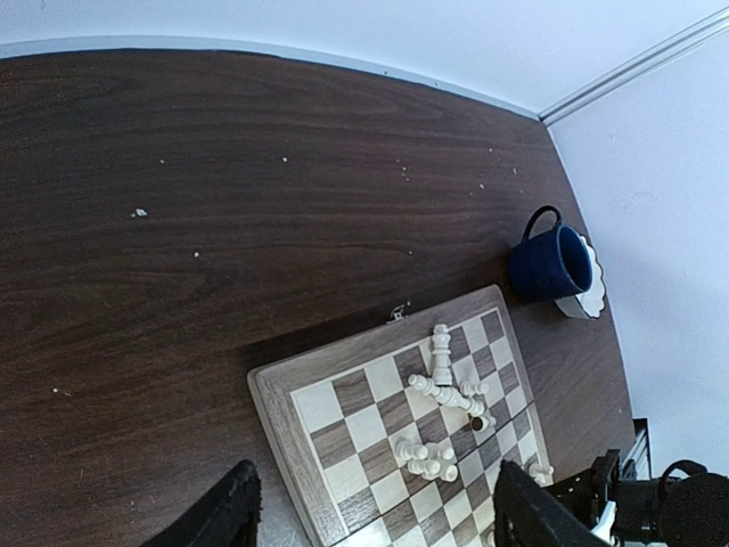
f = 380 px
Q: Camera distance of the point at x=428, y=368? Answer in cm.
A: 33 centimetres
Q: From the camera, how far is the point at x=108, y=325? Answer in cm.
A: 22 centimetres
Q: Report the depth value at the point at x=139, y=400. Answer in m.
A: 0.22 metres
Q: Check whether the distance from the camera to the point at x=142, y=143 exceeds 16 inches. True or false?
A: false
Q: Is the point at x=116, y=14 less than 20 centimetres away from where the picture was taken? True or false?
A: false
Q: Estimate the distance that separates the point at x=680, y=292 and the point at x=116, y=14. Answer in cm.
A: 95 centimetres
